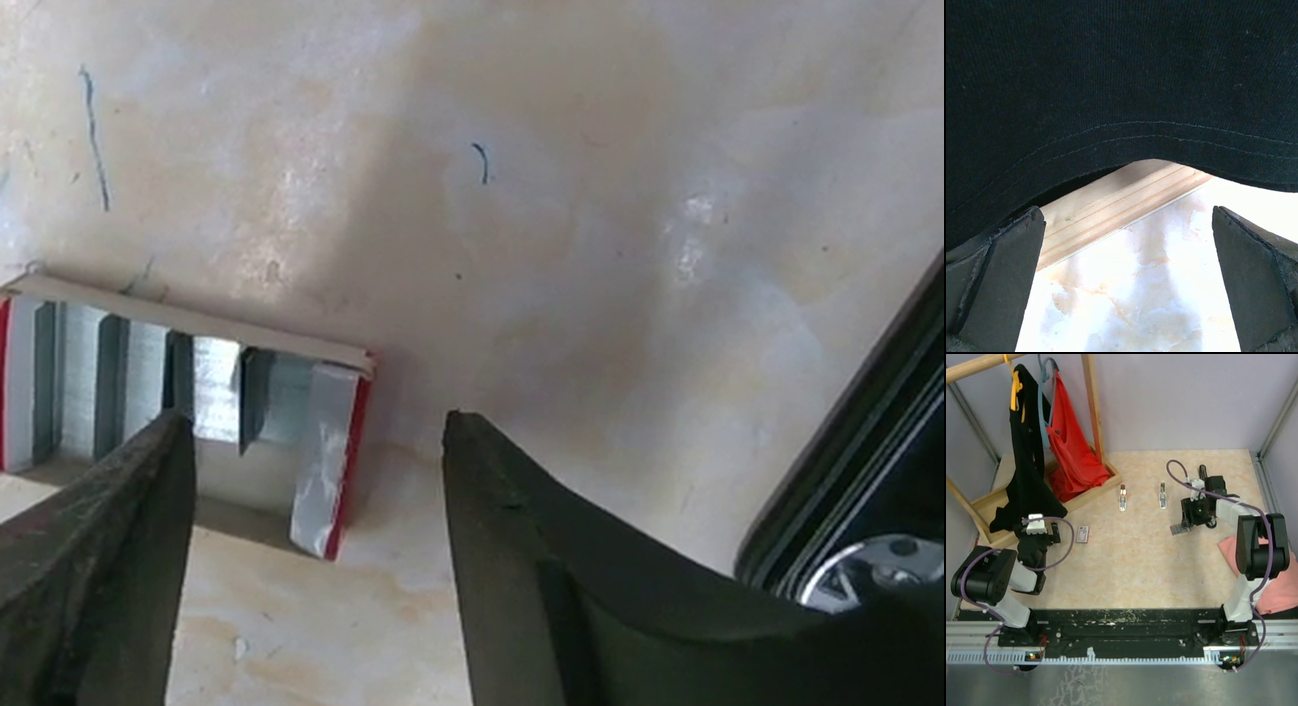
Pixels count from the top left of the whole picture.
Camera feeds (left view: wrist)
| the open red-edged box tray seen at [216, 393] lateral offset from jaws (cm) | left by 2 |
